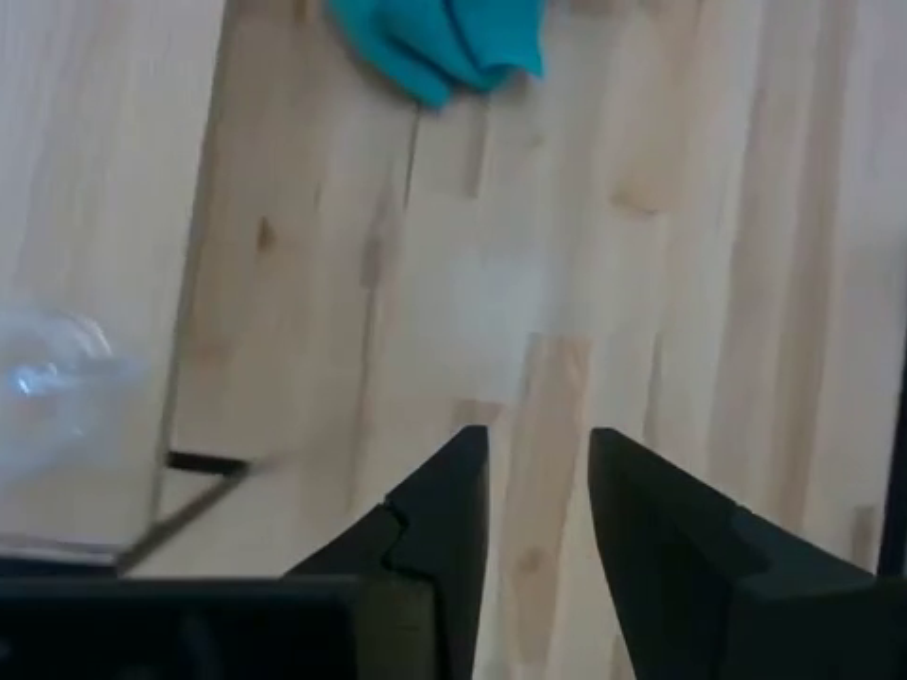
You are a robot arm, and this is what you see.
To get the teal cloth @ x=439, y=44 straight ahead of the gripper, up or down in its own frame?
Up.
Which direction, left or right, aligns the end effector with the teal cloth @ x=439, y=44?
Left.
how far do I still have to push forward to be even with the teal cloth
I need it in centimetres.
29.7 cm.
